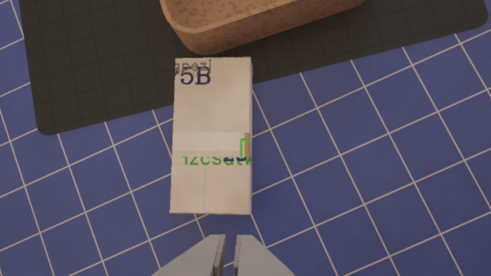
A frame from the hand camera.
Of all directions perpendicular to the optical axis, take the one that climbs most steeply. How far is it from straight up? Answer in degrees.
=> 82°
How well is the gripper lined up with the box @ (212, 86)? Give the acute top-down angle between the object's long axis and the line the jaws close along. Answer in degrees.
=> 90°
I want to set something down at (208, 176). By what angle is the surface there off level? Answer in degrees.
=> 0°
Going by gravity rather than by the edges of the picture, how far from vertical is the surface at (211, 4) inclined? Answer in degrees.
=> 90°
